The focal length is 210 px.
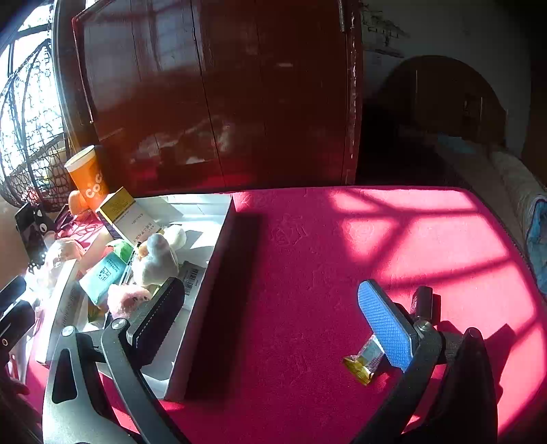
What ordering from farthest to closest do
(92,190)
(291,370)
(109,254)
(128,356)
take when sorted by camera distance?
(92,190), (109,254), (291,370), (128,356)

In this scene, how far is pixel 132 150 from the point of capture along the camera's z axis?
0.363 m

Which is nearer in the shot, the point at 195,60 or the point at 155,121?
the point at 195,60

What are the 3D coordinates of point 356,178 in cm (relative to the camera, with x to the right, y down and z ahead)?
(18.1, -9.3, 41.3)

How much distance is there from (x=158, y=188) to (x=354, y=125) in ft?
1.397

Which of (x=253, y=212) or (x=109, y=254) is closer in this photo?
(x=109, y=254)

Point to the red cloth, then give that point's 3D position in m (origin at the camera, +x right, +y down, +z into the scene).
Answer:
[308,273], at (0.047, 0.064, 0.259)

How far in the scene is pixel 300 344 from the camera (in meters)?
0.191

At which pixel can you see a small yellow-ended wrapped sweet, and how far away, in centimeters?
(361, 360), 15.0 centimeters

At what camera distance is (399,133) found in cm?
115.3

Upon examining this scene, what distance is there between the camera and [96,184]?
1.117ft

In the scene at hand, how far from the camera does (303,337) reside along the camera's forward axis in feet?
0.647

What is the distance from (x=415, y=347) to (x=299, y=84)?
0.347 metres

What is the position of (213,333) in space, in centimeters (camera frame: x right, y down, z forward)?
(-6.5, 12.4, 20.9)

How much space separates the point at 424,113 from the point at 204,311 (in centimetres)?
186.1

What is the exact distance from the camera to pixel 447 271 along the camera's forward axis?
219 millimetres

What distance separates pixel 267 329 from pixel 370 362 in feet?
0.375

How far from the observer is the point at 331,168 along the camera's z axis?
0.376 m

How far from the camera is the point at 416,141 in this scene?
1.095 metres
